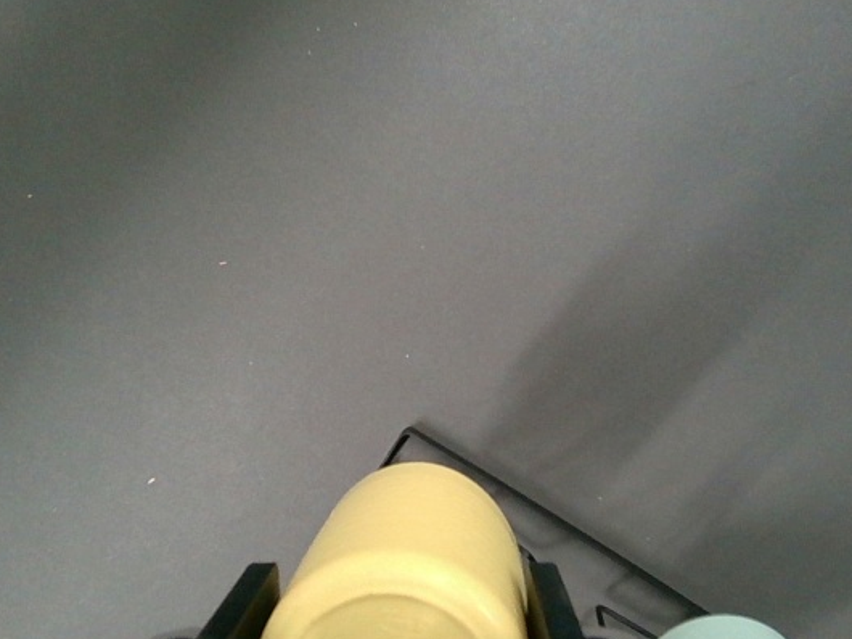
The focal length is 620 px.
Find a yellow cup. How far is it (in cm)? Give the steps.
Pixel: (394, 628)
Endpoints: (272, 613), (524, 613)
Size in pixels = 524 - 272 = 252 px
Real size ≈ 5.4 cm
Depth = focal length × real size / size in pixels = 620 × 5.4 / 252 = 13.3 cm
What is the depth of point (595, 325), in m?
0.331
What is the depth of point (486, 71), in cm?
31.7
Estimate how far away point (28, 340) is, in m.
0.344
